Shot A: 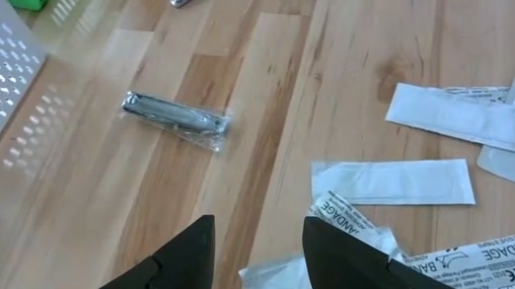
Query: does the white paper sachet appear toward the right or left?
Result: right
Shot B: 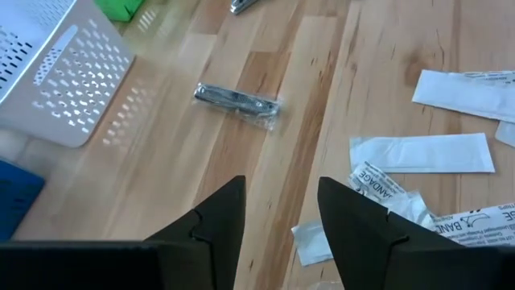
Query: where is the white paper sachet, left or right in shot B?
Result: right
